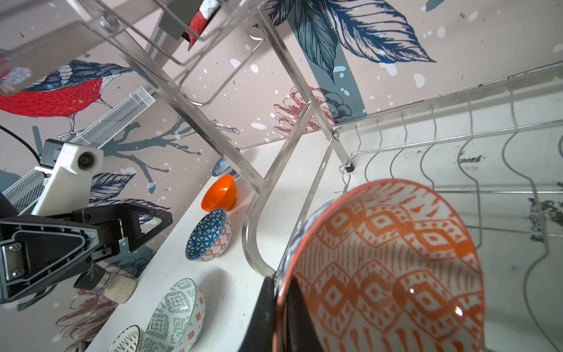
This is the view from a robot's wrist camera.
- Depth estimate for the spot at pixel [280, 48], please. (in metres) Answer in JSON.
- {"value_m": 0.26}
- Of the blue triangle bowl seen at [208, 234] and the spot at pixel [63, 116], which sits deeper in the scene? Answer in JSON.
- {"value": "spot at pixel [63, 116]"}
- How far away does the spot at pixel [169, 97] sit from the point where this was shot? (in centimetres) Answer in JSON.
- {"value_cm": 16}
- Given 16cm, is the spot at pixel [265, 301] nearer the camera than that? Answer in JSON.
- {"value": true}
